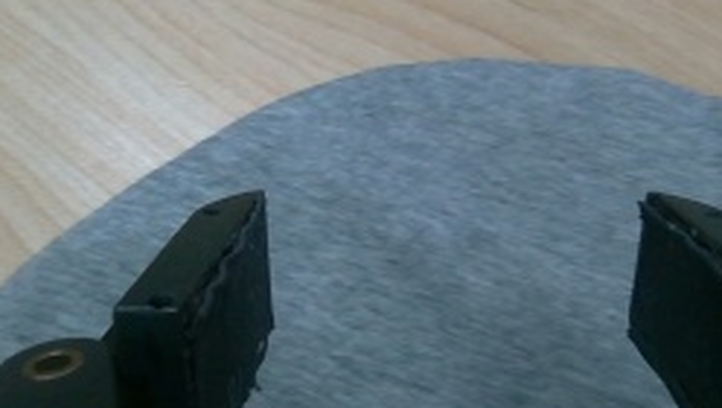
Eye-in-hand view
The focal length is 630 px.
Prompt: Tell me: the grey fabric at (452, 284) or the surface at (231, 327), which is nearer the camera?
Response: surface at (231, 327)

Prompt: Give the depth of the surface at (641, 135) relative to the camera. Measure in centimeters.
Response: 14.3

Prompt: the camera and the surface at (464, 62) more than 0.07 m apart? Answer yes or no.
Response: yes

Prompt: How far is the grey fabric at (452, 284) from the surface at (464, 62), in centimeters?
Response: 5.5

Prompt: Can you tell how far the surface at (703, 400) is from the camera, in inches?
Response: 3.1

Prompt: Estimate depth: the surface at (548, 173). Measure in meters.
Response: 0.138

